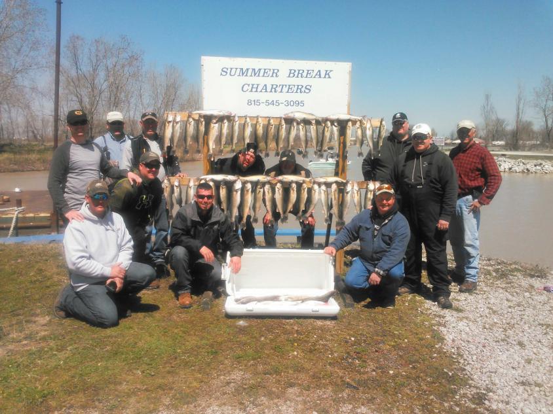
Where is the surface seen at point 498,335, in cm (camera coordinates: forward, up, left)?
(414, -124, -214)

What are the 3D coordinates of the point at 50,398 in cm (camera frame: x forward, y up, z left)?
(289, -129, 152)

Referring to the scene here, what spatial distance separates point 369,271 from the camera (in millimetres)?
4727

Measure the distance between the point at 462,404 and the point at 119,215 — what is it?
3.41 meters

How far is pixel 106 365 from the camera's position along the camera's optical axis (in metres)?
3.32

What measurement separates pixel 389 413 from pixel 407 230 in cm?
216

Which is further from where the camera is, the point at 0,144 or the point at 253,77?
the point at 0,144

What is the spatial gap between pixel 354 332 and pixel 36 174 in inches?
1037

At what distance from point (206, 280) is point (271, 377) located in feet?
6.43

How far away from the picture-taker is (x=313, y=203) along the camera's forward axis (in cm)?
538

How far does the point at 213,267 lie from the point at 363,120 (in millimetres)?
2611

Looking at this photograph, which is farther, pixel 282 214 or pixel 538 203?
pixel 538 203

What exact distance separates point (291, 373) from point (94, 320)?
77.0 inches

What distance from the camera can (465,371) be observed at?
3426 mm

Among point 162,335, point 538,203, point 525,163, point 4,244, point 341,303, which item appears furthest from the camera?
point 525,163

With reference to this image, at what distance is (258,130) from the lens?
535 centimetres

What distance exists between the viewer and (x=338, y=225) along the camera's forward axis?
5508 millimetres

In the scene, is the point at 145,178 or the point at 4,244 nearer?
the point at 145,178

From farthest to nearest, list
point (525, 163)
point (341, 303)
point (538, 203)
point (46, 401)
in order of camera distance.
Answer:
point (525, 163), point (538, 203), point (341, 303), point (46, 401)

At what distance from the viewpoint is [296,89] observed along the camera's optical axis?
5.54 m

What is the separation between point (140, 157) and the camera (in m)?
4.99

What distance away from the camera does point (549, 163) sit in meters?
33.9

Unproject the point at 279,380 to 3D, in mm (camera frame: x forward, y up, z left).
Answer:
(3195, -1290, -22)
